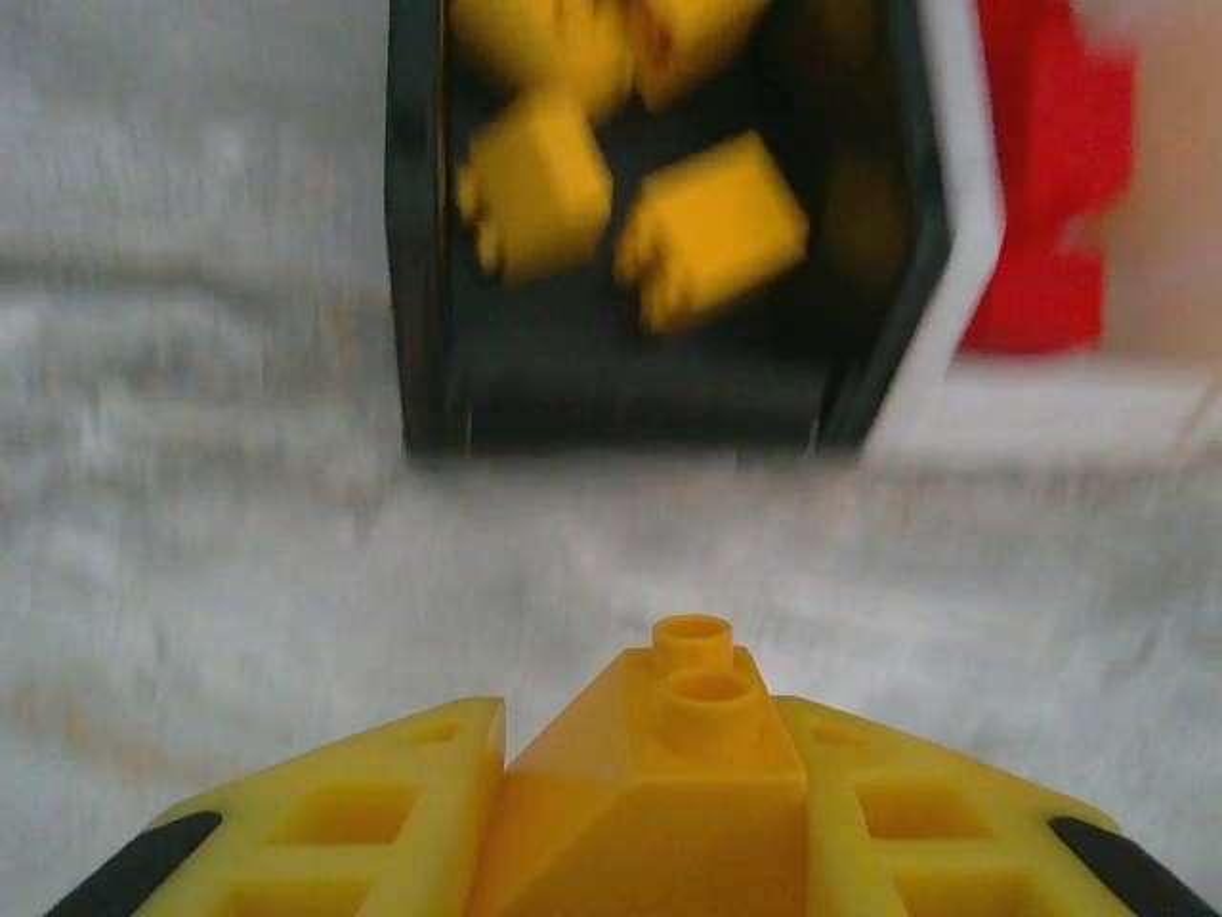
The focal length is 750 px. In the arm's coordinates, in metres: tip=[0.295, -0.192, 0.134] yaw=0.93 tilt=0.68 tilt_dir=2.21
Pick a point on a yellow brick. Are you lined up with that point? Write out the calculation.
Yellow brick: at (669, 765)
Where the gripper would land if lowered straight down: (630, 741)
Error right in the picture: about -0.003 m
Error up in the picture: about 0.002 m
Picture right, in the arm's axes = (cos(yaw), sin(yaw)) = (cos(0.93), sin(0.93)) = (0.598, 0.802)
Picture up, in the arm's axes = (-sin(yaw), cos(yaw)) = (-0.802, 0.598)
Move = error right * picture right + error up * picture up = -0.003 * (0.598, 0.802) + 0.002 * (-0.802, 0.598) = (-0.003, -0.001) m
Target = tip + move = (0.295, -0.192) + (-0.003, -0.001) = (0.292, -0.193) m
Distance to move = sqrt((-0.003)^2 + (-0.001)^2) = 0.003 m
Lined up (within 0.02 m)? 0.003 < 0.02, so yes
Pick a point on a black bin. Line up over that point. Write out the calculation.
Black bin: at (424, 287)
Where the gripper would land if lowered straight down: (630, 741)
Error right in the picture: about -0.030 m
Error up in the picture: about 0.077 m
Picture right, in the arm's axes = (cos(yaw), sin(yaw)) = (cos(0.93), sin(0.93)) = (0.598, 0.802)
Picture up, in the arm's axes = (-sin(yaw), cos(yaw)) = (-0.802, 0.598)
Move = error right * picture right + error up * picture up = -0.030 * (0.598, 0.802) + 0.077 * (-0.802, 0.598) = (-0.080, 0.022) m
Target = tip + move = (0.295, -0.192) + (-0.080, 0.022) = (0.215, -0.170) m
Distance to move = sqrt((-0.080)^2 + 0.022^2) = 0.083 m
Already lined up (within 0.02 m)? 0.083 >= 0.02, so no
